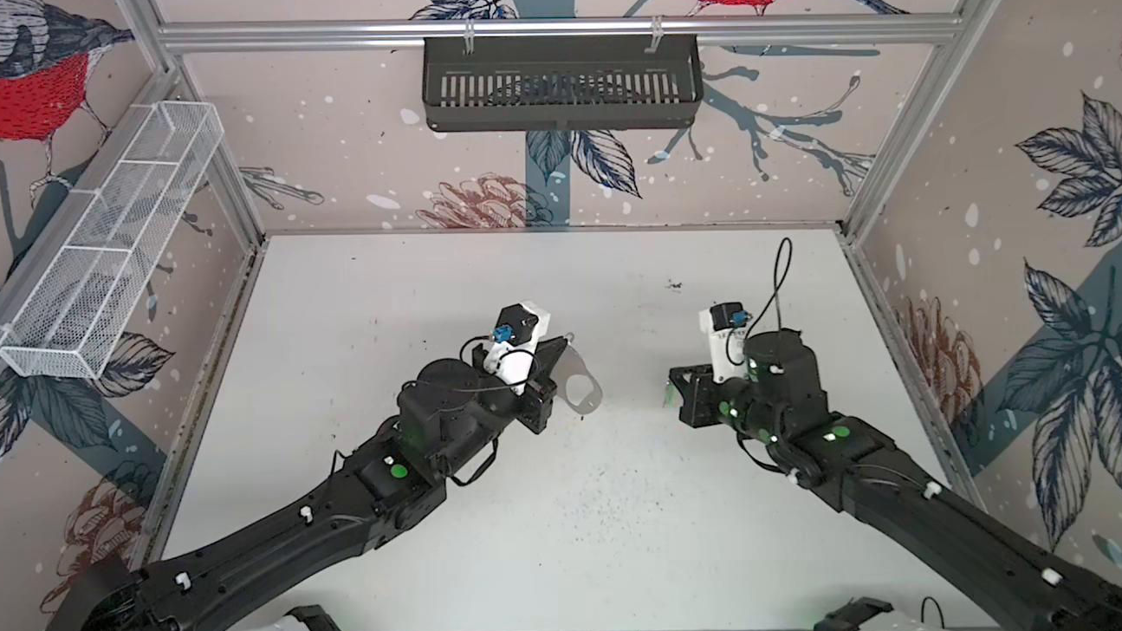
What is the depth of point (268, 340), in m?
1.096
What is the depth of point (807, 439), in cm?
60.5
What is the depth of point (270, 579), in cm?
48.5
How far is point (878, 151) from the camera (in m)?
1.145
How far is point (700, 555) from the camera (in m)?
0.852
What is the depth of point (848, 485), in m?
0.568
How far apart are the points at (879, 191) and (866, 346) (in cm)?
31.1
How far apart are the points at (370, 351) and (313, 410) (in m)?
0.139
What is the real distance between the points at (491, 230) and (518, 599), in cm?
71.2
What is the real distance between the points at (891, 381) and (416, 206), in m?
0.905
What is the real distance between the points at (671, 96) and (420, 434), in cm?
66.3
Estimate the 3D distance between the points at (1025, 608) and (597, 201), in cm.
92.1
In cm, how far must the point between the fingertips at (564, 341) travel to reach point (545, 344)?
3.7
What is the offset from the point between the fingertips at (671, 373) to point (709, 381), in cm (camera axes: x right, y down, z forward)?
1.9, -0.5, -10.4
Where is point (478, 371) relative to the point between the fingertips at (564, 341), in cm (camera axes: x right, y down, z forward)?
-9.8, 3.0, -3.3
